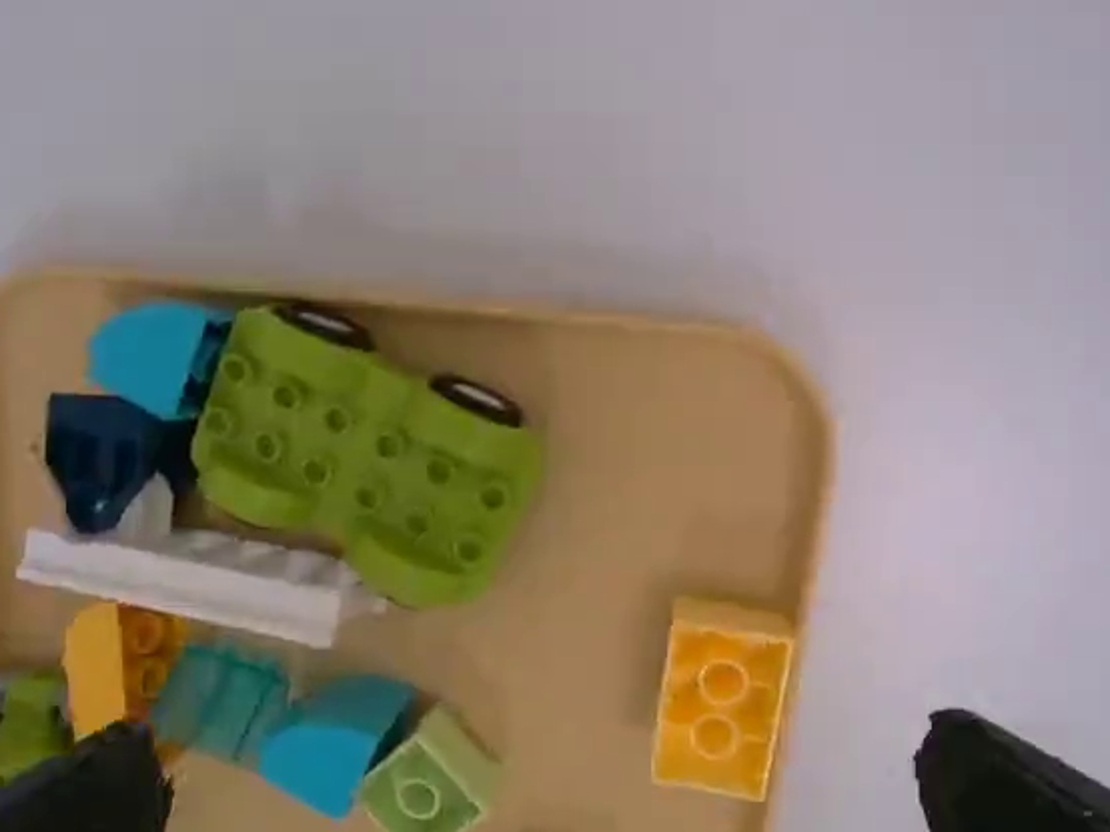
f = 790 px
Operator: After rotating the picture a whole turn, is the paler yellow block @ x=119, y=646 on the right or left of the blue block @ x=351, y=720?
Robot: left
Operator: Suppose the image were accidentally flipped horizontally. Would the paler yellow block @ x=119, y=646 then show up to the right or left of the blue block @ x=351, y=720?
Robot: right
